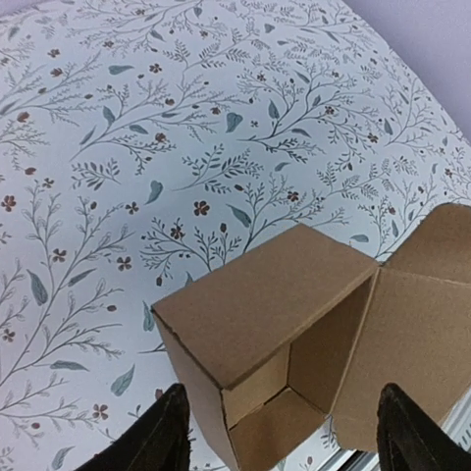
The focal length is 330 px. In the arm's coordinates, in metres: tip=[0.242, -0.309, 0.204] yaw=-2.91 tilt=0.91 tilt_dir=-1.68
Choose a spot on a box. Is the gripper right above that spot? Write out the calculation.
Box: pixel (289, 338)
Going straight down, the gripper lands at: (191, 376)
Offset right in the picture ≈ 0.010 m
Offset up in the picture ≈ 0.022 m
Picture right, in the arm's axes = (cos(yaw), sin(yaw)) = (cos(-2.91), sin(-2.91)) = (-0.973, -0.230)
Picture up, in the arm's axes = (-sin(yaw), cos(yaw)) = (0.230, -0.973)
Move = offset right · picture right + offset up · picture up = 0.010 · (-0.973, -0.230) + 0.022 · (0.230, -0.973) = (-0.005, -0.024) m
Goal = tip + move = (0.242, -0.309) + (-0.005, -0.024) = (0.237, -0.333) m
Distance to move = √((-0.005)² + (-0.024)²) = 0.025 m
Lined up (within 0.02 m)? 0.025 ≥ 0.02, so no
